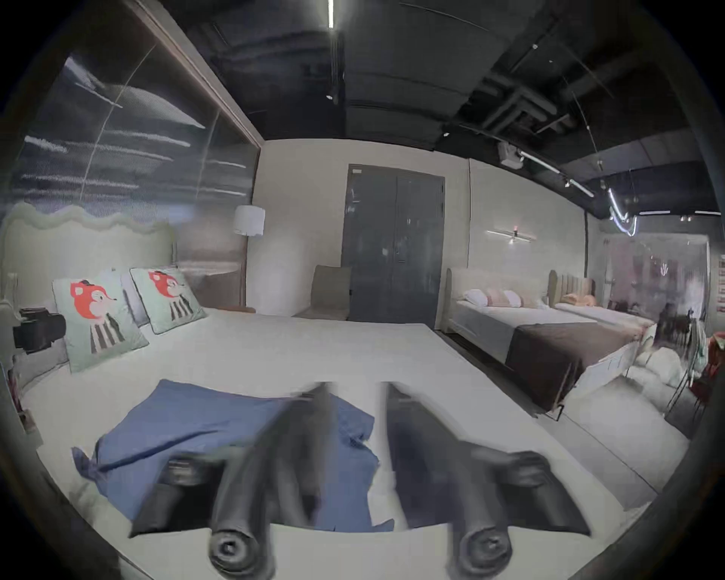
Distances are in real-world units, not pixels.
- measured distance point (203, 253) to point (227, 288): 0.63 m
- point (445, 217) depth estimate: 2.92 m
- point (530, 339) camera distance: 1.30 m
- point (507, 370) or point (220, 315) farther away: point (507, 370)
